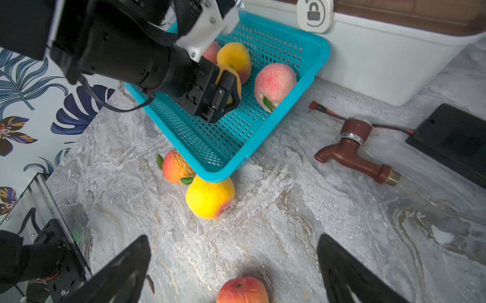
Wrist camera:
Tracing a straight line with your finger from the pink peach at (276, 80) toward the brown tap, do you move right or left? Right
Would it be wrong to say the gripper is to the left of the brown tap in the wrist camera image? No
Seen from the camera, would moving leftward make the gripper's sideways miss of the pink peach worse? Yes
